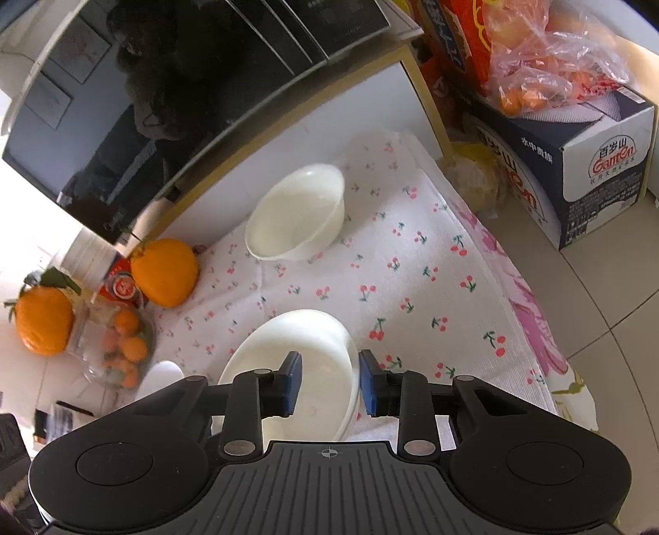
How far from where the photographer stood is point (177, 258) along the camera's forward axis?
0.360 meters

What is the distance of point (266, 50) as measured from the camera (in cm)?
21.9

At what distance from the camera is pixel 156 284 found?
0.344 meters

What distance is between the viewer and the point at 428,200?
24.4cm

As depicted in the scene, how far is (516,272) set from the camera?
0.194 metres

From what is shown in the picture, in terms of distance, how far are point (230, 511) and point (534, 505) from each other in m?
0.052

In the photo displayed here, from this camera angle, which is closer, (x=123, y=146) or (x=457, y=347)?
(x=457, y=347)

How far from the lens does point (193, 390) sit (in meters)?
0.078

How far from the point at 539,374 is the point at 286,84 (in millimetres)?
315

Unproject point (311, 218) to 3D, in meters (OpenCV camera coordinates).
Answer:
(-0.020, -0.069, 0.317)

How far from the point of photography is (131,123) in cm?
23.8

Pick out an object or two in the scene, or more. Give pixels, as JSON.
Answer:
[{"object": "glass jar", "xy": [119, 350]}]

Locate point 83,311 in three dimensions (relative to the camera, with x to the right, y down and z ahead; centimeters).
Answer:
(-33.4, 3.7, 31.4)

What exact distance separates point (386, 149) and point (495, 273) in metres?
0.190

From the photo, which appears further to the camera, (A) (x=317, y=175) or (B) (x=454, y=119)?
(B) (x=454, y=119)

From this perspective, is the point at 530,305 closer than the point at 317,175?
Yes

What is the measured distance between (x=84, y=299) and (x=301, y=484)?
0.448 m

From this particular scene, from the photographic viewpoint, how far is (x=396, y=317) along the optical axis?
0.703 ft
